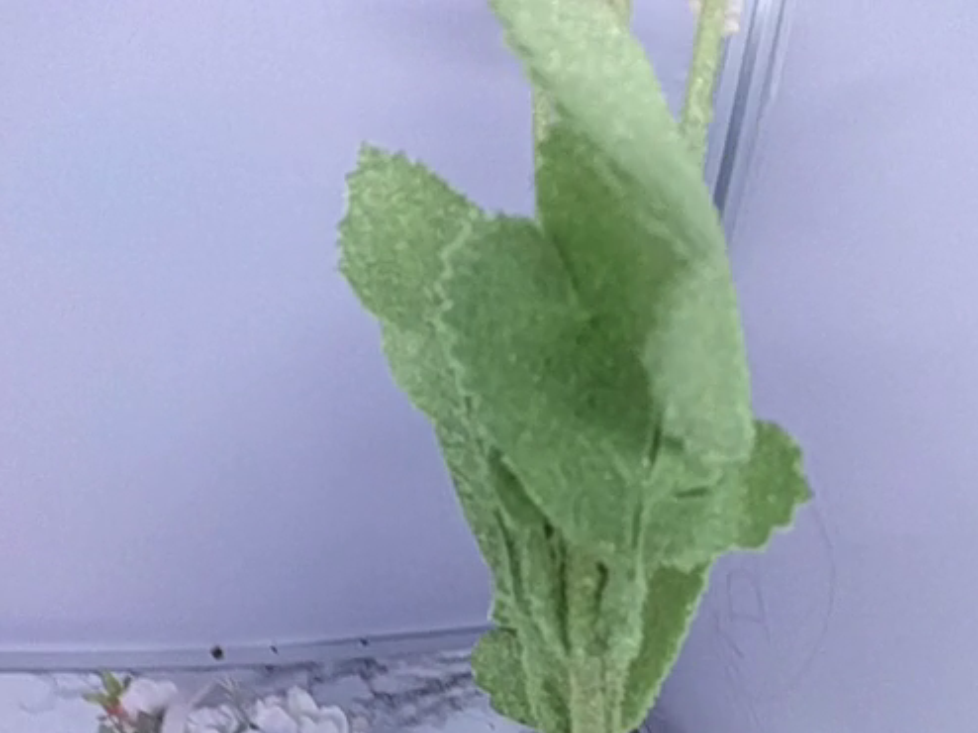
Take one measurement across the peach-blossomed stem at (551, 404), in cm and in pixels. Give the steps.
Real size ≈ 4.0 cm
Edges: (437, 443), (744, 341)
Size in the image = √((744 - 437)² + (443 - 341)²) = 324 px
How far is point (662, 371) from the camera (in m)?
0.072
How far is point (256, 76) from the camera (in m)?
0.300
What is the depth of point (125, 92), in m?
0.276
